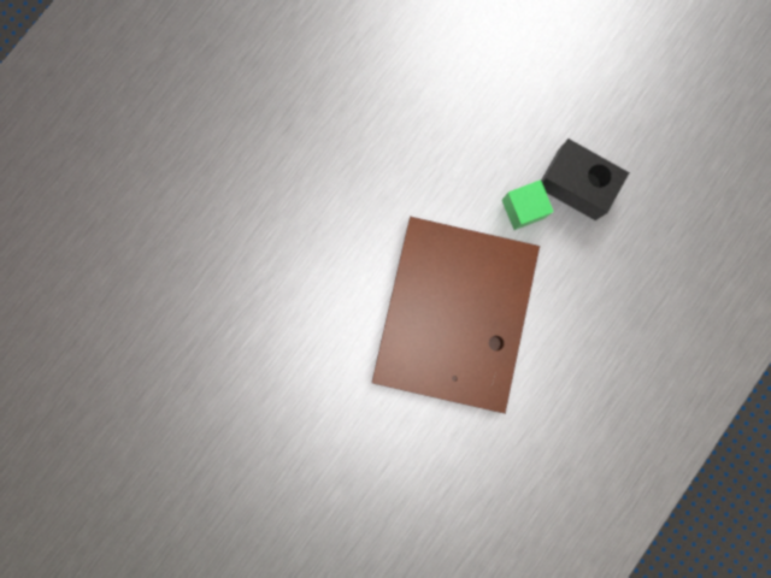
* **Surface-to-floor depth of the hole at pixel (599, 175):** 33 mm
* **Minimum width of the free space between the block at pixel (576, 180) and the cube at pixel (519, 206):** 4 mm
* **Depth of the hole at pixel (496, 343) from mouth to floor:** 21 mm
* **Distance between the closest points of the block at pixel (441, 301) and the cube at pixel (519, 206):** 15 mm
